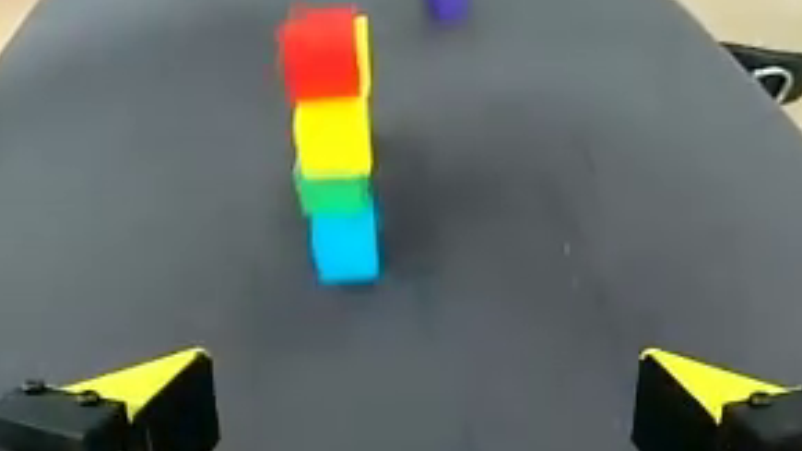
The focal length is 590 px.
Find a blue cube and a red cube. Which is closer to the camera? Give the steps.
Blue cube: pixel (347, 236), depth ≈ 27.1 cm
Red cube: pixel (322, 65), depth ≈ 23.1 cm
Compare the depths: 23.1 < 27.1
Closer to the camera: red cube
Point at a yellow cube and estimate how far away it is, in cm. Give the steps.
Location: (333, 134)
Edge pixels: (329, 99), (335, 174)
Size in the image = sqrt((335 - 329)^2 + (174 - 99)^2) = 75 px
Actual size ≈ 3.3 cm
Depth = focal length * actual size / size in the image = 590 * 3.3 / 75 = 26.0 cm
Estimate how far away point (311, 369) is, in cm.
24.4
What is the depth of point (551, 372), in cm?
24.6
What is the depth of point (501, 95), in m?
0.40
